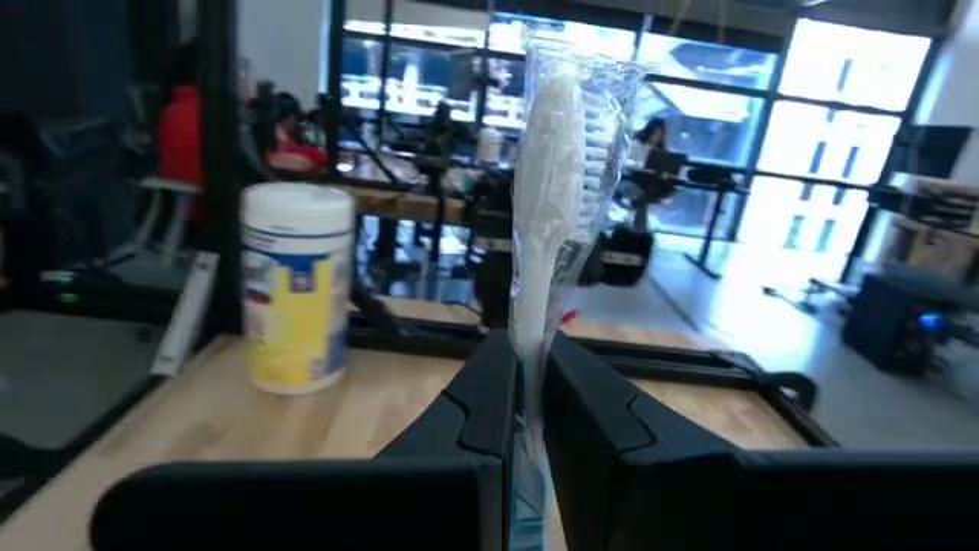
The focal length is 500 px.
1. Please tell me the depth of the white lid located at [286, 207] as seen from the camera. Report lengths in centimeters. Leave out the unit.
47.9
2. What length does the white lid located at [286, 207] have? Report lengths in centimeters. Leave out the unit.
10.7
